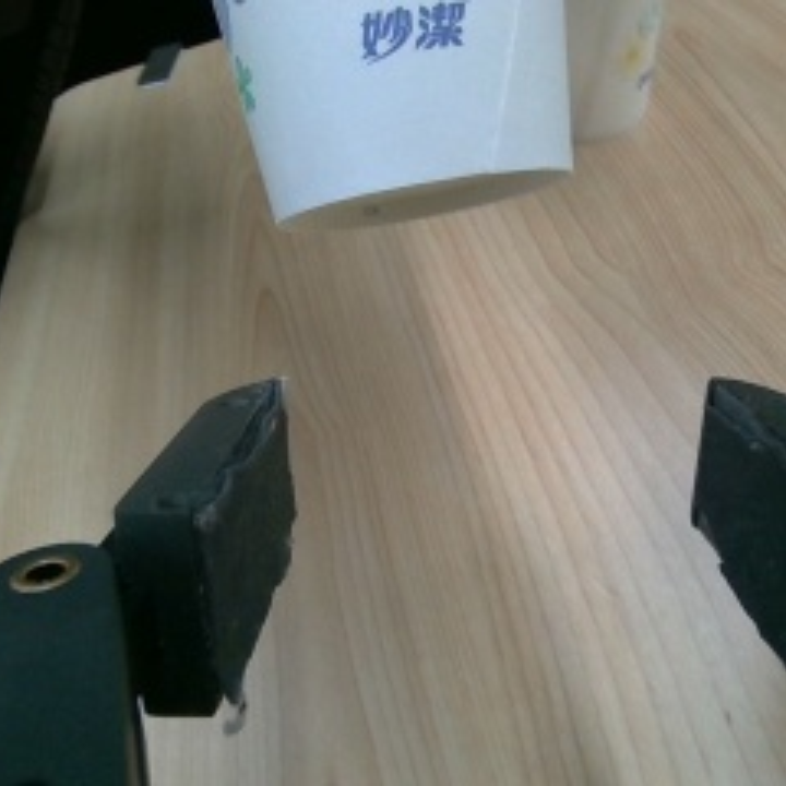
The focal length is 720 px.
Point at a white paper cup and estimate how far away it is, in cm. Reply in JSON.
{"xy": [401, 90], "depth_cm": 10.2}
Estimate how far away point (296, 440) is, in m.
0.239
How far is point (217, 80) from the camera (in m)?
0.421
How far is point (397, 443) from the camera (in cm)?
23.0
